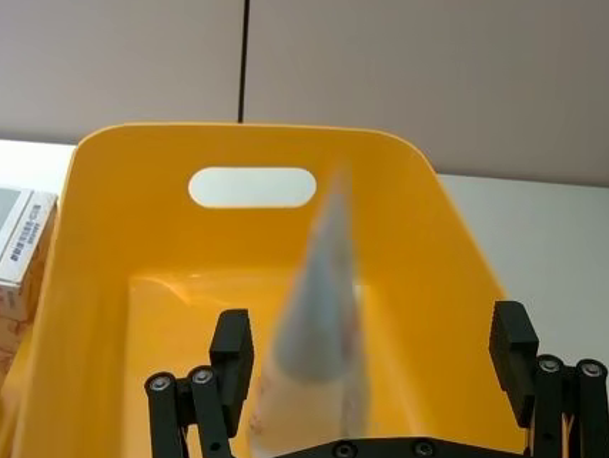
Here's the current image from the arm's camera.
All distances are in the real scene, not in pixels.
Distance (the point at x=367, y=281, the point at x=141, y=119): 0.244 m
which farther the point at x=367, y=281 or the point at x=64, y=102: the point at x=64, y=102
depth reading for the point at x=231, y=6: 0.432 m
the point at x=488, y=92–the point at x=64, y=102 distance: 0.351 m
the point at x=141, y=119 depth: 0.492 m
